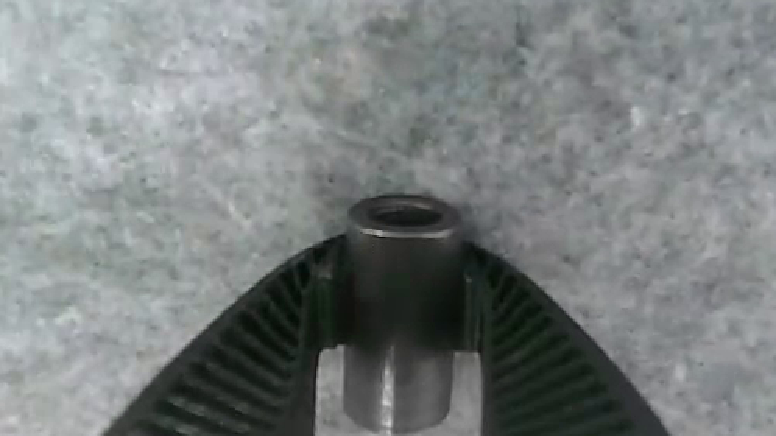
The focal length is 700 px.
Q: How wide does the sleeve measure (cm)? Tell me briefly.
A: About 1.9 centimeters across.
Q: How far is the sleeve from me, looking through this camera (cm)? Tell me briefly.
A: Looks like 10.8 centimeters.
Q: The grey table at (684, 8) — depth (cm)? Tell me briefly.
A: Approximately 10.8 centimeters.
